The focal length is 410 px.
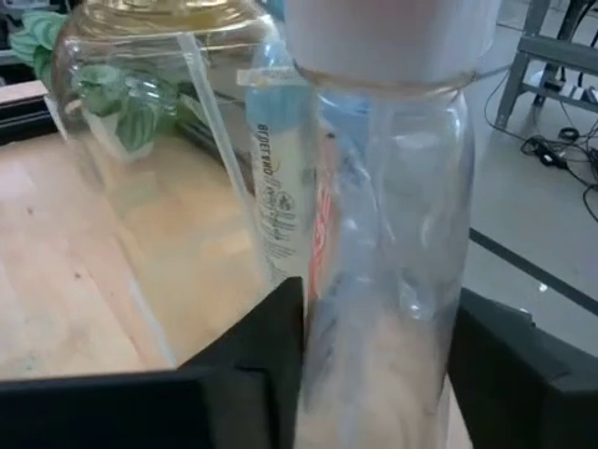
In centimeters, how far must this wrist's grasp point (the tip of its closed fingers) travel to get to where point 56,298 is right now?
28.4

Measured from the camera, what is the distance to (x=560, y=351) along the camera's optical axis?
0.063m

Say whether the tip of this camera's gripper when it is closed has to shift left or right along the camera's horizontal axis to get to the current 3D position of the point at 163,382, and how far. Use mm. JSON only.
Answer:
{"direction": "left", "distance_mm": 33}

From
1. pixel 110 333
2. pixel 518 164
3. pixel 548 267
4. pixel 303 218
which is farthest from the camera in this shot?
pixel 518 164

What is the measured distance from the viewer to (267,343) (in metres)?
0.072

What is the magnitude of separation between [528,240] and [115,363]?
5.573 ft

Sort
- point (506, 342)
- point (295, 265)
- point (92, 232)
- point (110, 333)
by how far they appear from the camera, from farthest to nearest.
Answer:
point (92, 232), point (110, 333), point (295, 265), point (506, 342)

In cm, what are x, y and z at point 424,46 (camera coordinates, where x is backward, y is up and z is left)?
(-6.9, 3.1, -2.2)

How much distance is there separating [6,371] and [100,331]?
0.054m

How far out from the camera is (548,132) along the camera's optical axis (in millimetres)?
2336

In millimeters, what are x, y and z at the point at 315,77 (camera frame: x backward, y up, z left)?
(-78, 28, -3)

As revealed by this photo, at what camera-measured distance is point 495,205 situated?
5.821 feet

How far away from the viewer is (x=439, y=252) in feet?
0.264

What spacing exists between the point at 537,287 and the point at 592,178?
3.189ft

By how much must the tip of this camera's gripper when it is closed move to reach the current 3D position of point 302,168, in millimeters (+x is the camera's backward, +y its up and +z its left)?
(-73, 44, 19)

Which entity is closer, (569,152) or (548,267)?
(548,267)

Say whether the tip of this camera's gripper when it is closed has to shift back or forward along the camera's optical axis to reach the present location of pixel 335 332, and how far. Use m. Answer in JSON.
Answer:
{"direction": "back", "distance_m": 0.023}

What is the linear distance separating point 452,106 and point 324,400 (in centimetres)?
6.7

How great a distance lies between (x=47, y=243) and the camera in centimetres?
35.6

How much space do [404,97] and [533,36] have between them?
8.571ft

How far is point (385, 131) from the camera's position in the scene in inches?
2.95

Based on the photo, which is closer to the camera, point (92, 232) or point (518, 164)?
point (92, 232)

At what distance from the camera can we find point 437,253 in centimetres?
8.0

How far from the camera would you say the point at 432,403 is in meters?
0.090

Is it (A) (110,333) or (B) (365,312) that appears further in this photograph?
(A) (110,333)

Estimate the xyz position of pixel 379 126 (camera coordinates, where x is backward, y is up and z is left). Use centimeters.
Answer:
(-7.5, 1.8, -1.5)

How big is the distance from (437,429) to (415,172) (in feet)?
0.208
